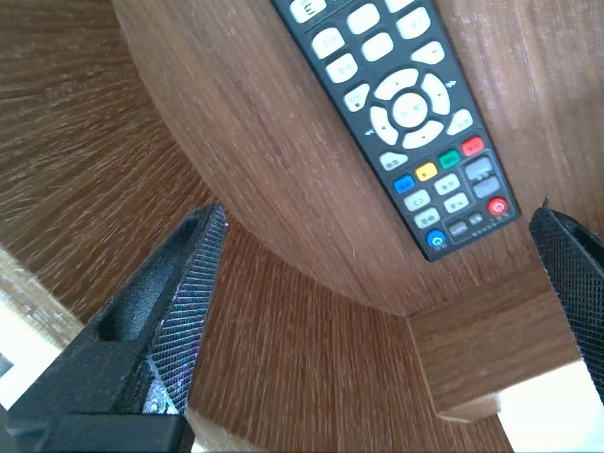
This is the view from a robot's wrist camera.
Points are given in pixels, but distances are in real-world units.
[INFO] distance from point (268, 236) to point (369, 333): 6.8 cm
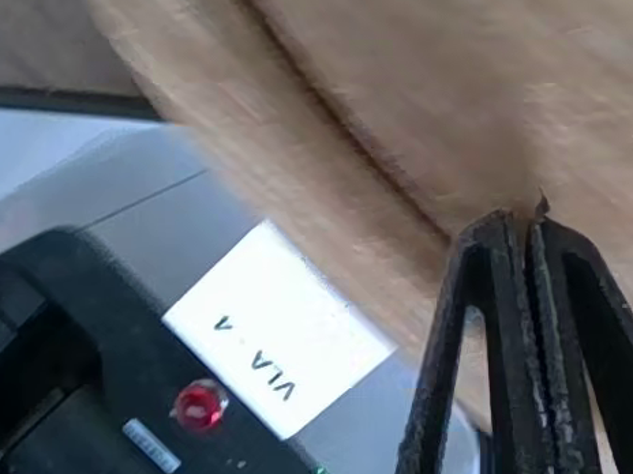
[INFO] distance from point (394, 128) to point (566, 204): 2.6 cm
